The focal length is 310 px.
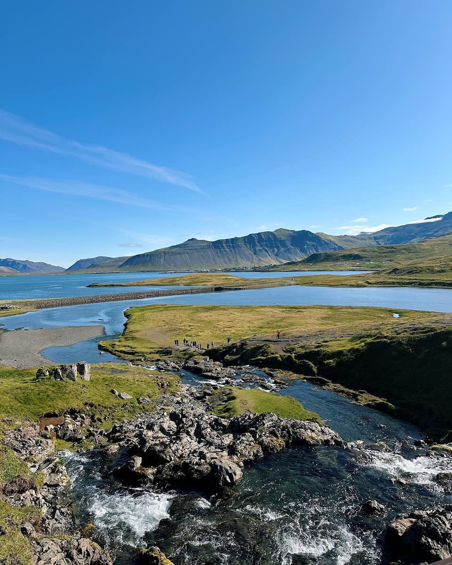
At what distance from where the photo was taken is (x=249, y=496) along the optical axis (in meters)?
29.1

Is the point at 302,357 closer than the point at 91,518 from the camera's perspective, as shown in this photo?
No

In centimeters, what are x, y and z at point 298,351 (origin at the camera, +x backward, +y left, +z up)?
(-7612, -1800, -1718)

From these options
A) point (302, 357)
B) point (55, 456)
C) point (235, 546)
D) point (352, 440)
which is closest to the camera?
point (235, 546)

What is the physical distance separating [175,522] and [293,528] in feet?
32.1

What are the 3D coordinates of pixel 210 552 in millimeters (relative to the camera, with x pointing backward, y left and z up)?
(-22922, 1140, -20116)

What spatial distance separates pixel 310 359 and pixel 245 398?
26.3 m

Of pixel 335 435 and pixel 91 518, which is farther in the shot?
pixel 335 435

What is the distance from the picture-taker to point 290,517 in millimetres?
26375

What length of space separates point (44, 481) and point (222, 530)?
689 inches

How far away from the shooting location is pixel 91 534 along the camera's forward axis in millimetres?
24281

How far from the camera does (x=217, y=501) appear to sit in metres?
28.5

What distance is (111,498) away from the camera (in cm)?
2875

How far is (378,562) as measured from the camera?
22125 millimetres

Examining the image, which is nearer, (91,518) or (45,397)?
(91,518)

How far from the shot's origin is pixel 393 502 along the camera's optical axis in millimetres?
28047

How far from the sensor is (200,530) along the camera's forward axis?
24984 millimetres

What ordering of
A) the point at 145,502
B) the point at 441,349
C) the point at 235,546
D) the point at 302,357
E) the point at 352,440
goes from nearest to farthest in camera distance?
1. the point at 235,546
2. the point at 145,502
3. the point at 352,440
4. the point at 441,349
5. the point at 302,357

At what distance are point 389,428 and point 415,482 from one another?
13.7 meters

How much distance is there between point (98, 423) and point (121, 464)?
1082cm

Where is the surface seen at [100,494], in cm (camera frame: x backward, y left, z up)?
(-2936, 1202, -2019)

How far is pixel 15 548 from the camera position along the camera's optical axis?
18.5m

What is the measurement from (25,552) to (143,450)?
53.7 feet
